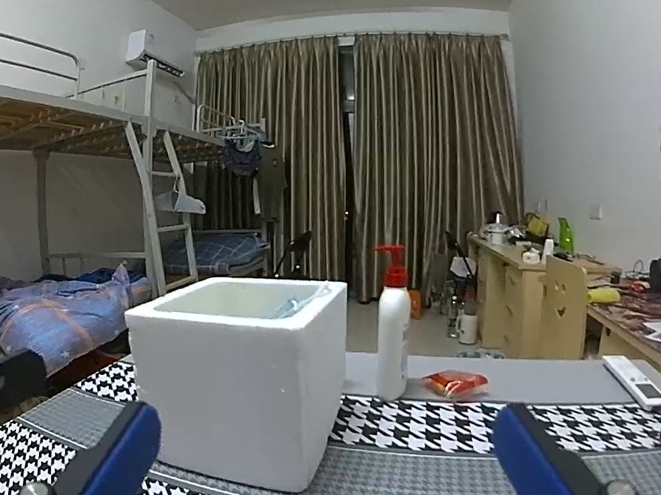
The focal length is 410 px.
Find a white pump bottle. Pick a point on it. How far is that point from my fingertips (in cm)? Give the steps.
Where the fingertips would meet: at (329, 401), depth ≈ 12.9 cm
White pump bottle: at (392, 328), depth ≈ 50.2 cm
Forward = object depth - fingertip depth = 50.2 - 12.9 = 37.3 cm
Right of the fingertips ≈ 8.1 cm
Down from the fingertips ≈ 1.3 cm
Total distance = √(forward² + right² + down²) = √(37.3² + 8.1² + 1.3²) = 38.2 cm
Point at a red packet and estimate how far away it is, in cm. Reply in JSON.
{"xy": [457, 383], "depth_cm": 51.4}
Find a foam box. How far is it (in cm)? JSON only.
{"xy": [236, 381], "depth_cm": 32.4}
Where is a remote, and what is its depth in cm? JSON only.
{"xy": [637, 381], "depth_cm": 47.0}
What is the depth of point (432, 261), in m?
3.67
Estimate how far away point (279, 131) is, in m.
3.95
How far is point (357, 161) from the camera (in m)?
3.88
